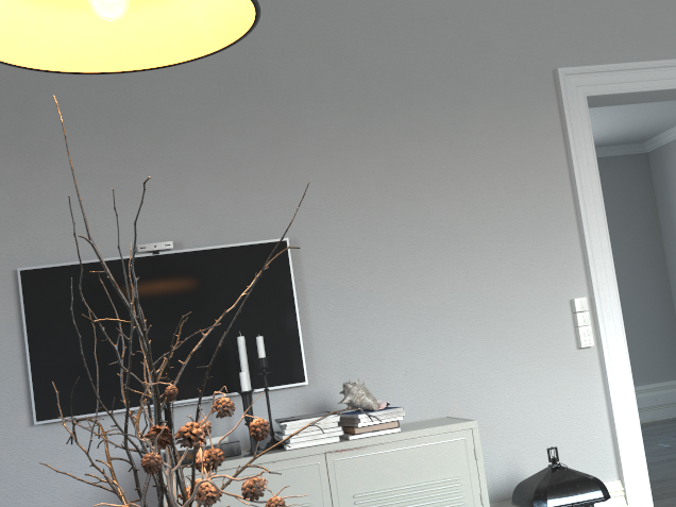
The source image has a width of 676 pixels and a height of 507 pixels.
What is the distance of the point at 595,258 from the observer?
4.14 metres

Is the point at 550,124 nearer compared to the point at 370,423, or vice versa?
the point at 370,423

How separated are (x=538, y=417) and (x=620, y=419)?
1.20 ft

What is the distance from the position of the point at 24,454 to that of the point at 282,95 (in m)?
1.77

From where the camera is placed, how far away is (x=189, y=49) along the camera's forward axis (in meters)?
1.83

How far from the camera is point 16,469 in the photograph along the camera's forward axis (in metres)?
3.65

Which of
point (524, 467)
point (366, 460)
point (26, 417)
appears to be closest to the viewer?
point (366, 460)

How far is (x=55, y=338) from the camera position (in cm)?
370

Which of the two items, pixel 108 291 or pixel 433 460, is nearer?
pixel 433 460

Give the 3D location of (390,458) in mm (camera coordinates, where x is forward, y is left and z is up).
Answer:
(3376, -190, -739)

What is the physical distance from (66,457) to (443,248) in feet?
5.74

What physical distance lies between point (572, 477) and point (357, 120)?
1720 mm

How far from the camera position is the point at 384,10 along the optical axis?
4.15 metres

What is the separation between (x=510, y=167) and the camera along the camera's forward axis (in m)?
4.15

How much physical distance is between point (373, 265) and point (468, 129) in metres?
0.75

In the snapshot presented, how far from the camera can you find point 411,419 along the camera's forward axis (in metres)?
3.93

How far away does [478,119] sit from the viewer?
4.16m

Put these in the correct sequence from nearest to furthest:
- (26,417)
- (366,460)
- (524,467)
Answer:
(366,460)
(26,417)
(524,467)

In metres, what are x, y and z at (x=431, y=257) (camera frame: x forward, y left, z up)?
(4.04, -0.40, -0.02)

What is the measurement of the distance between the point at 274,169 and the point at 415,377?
1056 millimetres

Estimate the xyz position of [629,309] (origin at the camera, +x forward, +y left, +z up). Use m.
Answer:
(9.16, -2.88, -0.55)

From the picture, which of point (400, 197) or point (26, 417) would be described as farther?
point (400, 197)

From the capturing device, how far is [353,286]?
397 cm
